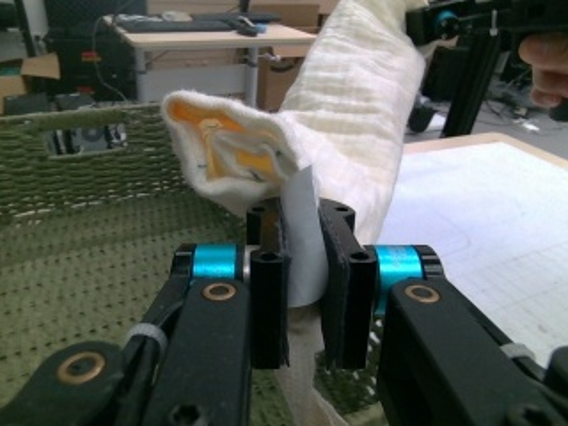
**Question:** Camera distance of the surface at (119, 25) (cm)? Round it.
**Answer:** around 151 centimeters

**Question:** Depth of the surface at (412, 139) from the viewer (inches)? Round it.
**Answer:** around 97 inches

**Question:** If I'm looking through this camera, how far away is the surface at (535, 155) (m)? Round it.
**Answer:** around 0.74 meters

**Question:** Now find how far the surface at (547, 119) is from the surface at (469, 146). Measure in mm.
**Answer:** around 3019 millimeters

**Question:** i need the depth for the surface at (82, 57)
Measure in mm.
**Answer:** around 2379 millimeters

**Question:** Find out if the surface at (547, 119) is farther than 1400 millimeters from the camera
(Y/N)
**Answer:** Y

